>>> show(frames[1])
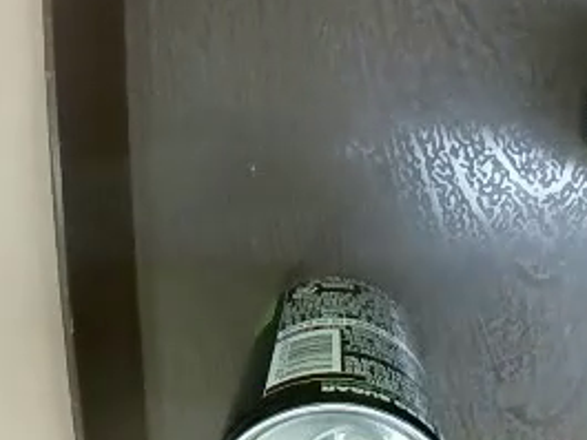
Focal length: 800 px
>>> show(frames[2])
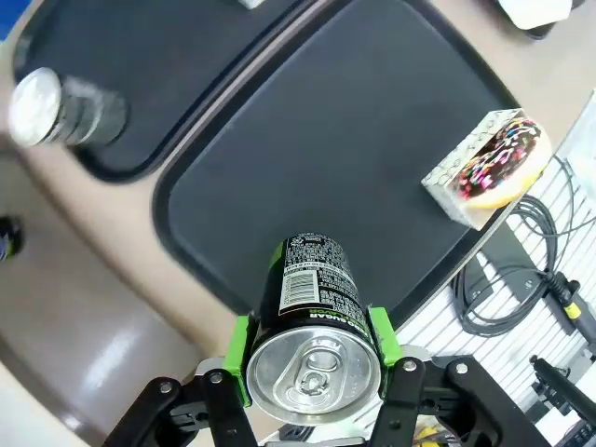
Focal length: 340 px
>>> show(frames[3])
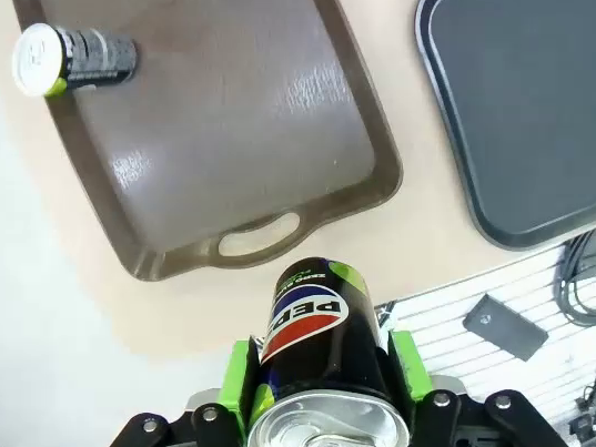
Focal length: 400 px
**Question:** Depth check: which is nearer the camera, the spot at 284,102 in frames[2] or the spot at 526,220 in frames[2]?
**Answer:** the spot at 284,102 in frames[2]

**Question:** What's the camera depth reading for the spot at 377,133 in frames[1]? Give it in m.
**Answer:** 0.252 m

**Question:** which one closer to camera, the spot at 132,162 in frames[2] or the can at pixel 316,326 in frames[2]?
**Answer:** the can at pixel 316,326 in frames[2]

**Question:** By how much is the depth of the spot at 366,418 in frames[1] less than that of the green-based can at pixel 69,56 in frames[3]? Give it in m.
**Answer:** 0.084 m

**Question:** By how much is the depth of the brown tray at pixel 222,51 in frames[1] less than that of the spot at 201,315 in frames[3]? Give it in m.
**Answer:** 0.172 m

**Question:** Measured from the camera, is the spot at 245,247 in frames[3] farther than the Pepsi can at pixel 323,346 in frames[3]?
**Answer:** yep

